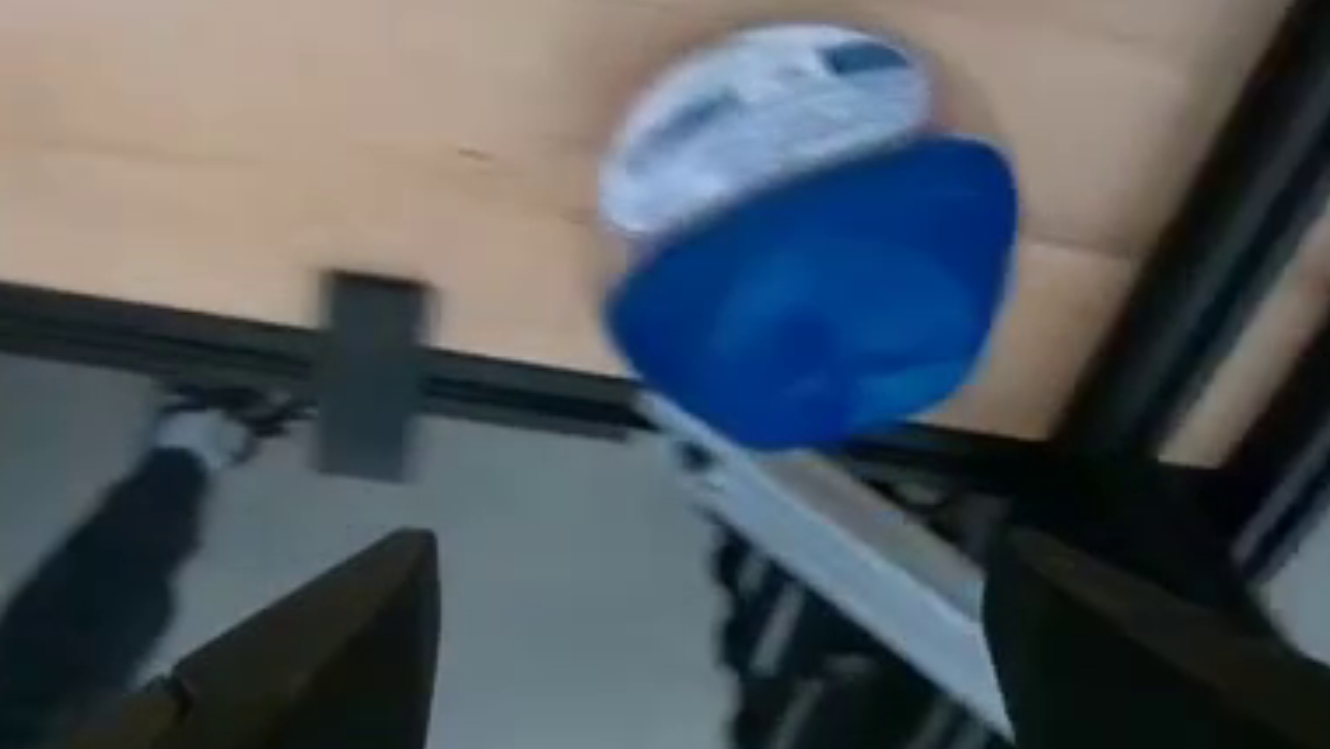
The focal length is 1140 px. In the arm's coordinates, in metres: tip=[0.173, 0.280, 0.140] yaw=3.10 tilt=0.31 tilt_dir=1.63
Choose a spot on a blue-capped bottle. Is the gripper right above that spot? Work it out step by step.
Blue-capped bottle: at (810, 267)
Where the gripper would land: (646, 6)
Offset right in the image ≈ 0.020 m
Offset up in the image ≈ -0.010 m
Image right, in the arm's axes = (cos(yaw), sin(yaw)) = (cos(3.10), sin(3.10)) = (-0.999, 0.042)
Image up, in the arm's axes = (-sin(yaw), cos(yaw)) = (-0.042, -0.999)
Move = offset right × image right + offset up × image up = 0.020 × (-0.999, 0.042) + (-0.010) × (-0.042, -0.999) = (-0.020, 0.011) m
Goal = tip + move = (0.173, 0.280) + (-0.020, 0.011) = (0.153, 0.291) m
Distance to move = √((-0.020)² + 0.011²) = 0.023 m
Lined up (within 0.02 m)? 0.023 ≥ 0.02, so no
